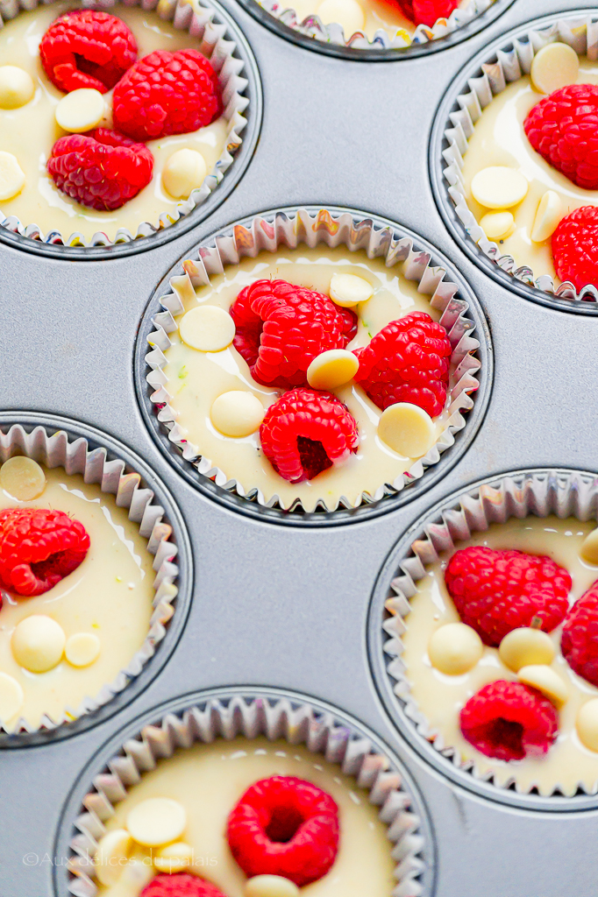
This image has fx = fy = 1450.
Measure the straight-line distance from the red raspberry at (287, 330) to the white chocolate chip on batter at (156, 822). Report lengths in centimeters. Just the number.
10.1
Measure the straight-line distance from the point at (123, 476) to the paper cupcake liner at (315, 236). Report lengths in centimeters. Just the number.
6.9
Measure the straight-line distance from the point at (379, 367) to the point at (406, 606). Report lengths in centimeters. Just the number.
5.1
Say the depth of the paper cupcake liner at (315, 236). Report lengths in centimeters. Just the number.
32.0
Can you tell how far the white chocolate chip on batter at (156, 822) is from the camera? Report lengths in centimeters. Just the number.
27.5
